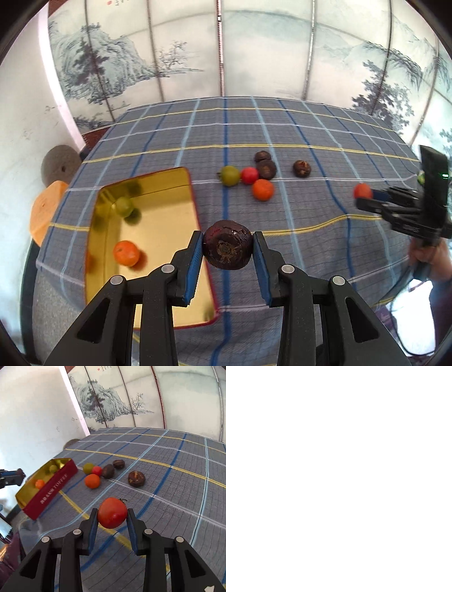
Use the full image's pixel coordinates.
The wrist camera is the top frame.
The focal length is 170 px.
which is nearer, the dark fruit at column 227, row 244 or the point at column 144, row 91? the dark fruit at column 227, row 244
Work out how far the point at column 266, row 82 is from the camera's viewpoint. 83.3 centimeters
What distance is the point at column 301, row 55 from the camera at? 67.2 centimeters
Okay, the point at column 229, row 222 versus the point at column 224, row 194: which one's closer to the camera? the point at column 229, row 222
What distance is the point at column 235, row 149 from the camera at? 38.6 centimeters
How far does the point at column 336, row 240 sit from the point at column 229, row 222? 21.9 centimeters
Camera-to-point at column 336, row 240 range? 23.5 centimeters
